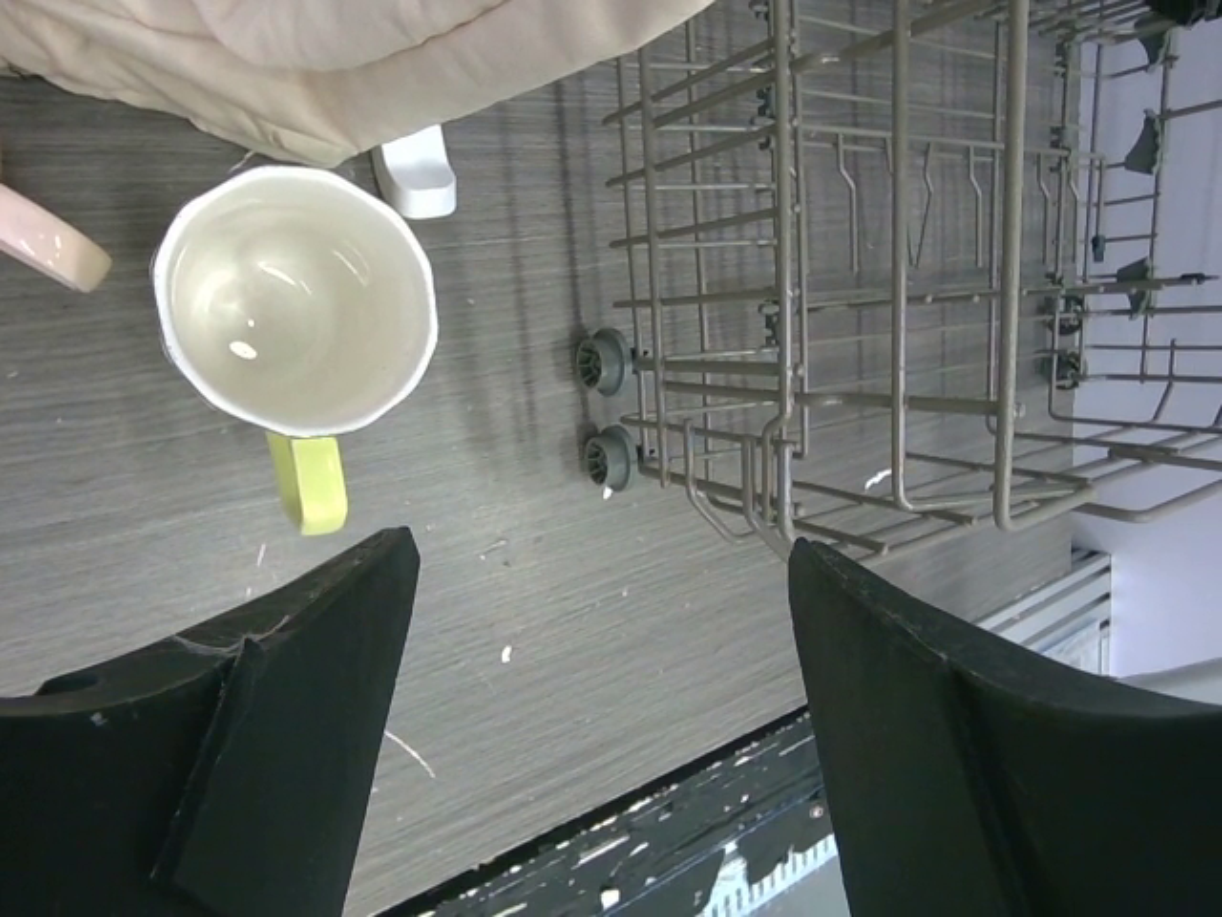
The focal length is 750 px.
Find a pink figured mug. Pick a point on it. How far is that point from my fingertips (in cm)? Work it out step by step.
Where the fingertips would meet: at (599, 547), depth ≈ 14.9 cm
Pink figured mug: at (35, 237), depth ≈ 21.6 cm
Ahead = object depth - fingertip depth = 21.6 - 14.9 = 6.7 cm
Right of the fingertips ≈ -16.7 cm
Down from the fingertips ≈ -8.3 cm
Distance = sqrt(ahead^2 + right^2 + down^2) = sqrt(6.7^2 + (-16.7)^2 + (-8.3)^2) = 19.8 cm
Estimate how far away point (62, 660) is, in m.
0.297
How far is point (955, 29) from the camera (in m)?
0.540
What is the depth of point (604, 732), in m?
0.445
